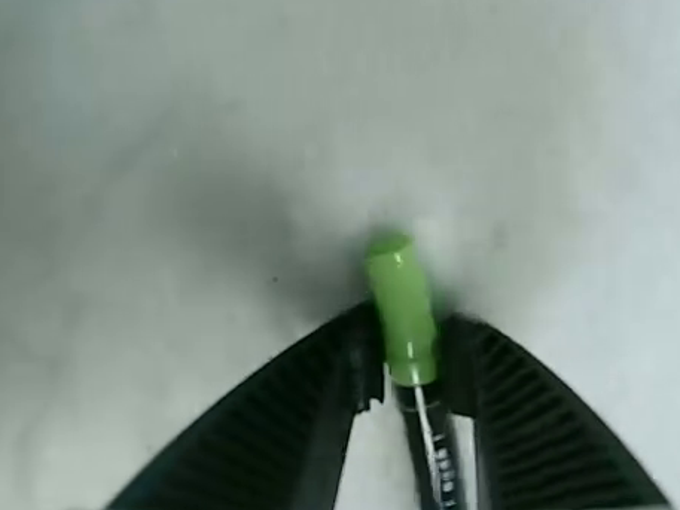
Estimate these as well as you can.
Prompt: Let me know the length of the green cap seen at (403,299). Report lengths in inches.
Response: ~1.2 inches

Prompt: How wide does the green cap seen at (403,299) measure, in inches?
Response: ~0.4 inches

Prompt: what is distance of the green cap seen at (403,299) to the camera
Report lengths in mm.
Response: ~134 millimetres

